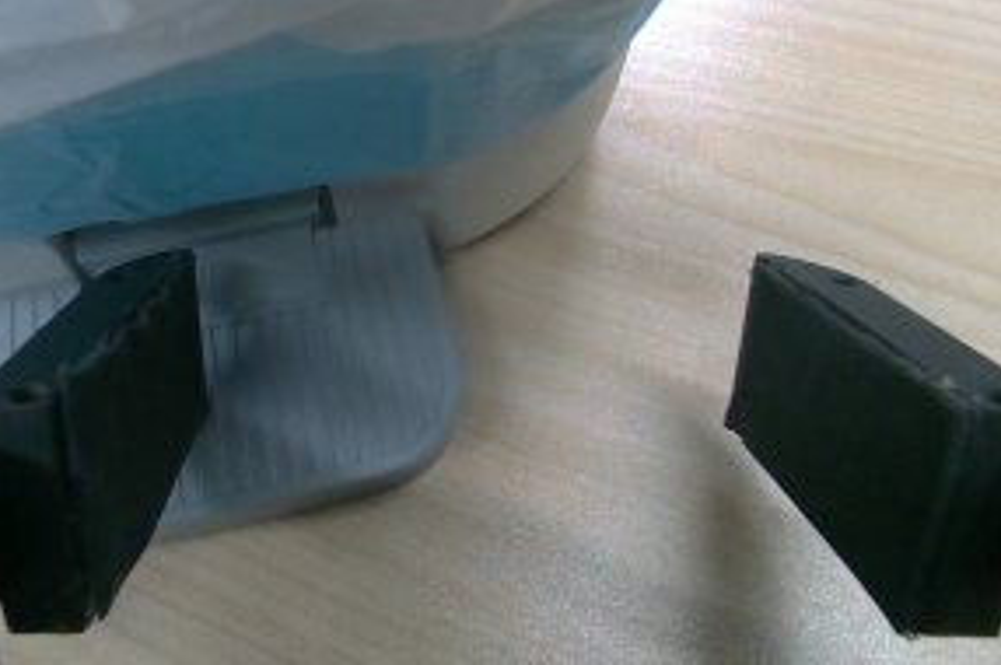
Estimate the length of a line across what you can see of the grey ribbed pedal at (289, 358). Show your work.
Real span ≈ 3.7 cm
Opposite edges: (266, 232), (317, 503)
Apparent span = √((317 - 266)² + (503 - 232)²) = 276 px
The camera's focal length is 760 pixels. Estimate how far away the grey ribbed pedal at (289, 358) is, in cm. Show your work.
Depth = focal length × real span / apparent span = 760 × 3.7 / 276 = 10.2 cm
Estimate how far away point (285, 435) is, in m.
0.093
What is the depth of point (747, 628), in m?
0.098
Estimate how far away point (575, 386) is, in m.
0.118
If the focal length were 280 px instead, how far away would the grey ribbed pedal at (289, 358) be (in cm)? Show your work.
Depth = focal length × real span / apparent span = 280 × 3.7 / 276 = 3.8 cm
